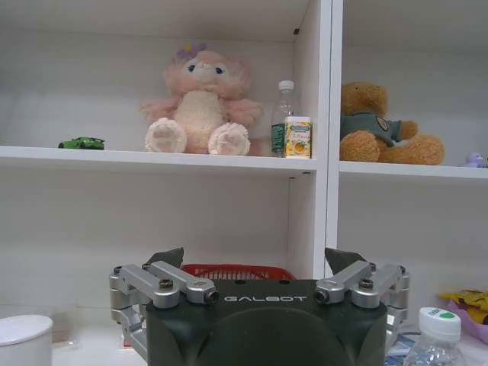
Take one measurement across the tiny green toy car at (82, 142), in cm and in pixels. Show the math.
Actual size ~ 7.4 cm
Opposite edges: (60, 142), (103, 142)
Apparent size = 103 - 60 = 43 px
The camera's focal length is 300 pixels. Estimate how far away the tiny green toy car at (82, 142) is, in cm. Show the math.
Distance from the camera = focal length * actual size / apparent size = 300 * 7.4 / 43 = 51.6 cm
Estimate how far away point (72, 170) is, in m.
0.710
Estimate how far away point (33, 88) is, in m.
0.719
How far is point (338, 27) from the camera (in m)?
0.502
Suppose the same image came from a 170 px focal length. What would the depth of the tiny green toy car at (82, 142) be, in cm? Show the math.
Distance from the camera = focal length * actual size / apparent size = 170 * 7.4 / 43 = 29.3 cm
